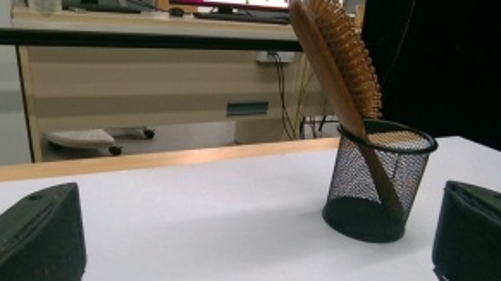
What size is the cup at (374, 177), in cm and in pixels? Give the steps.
True span ≈ 12.3 cm
Endpoints: (355, 236), (392, 123)
Span in the image = √((392 − 355)² + (236 − 123)²) = 119 px
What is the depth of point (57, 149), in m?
1.973
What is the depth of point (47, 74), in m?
1.316
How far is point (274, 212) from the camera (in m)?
0.393
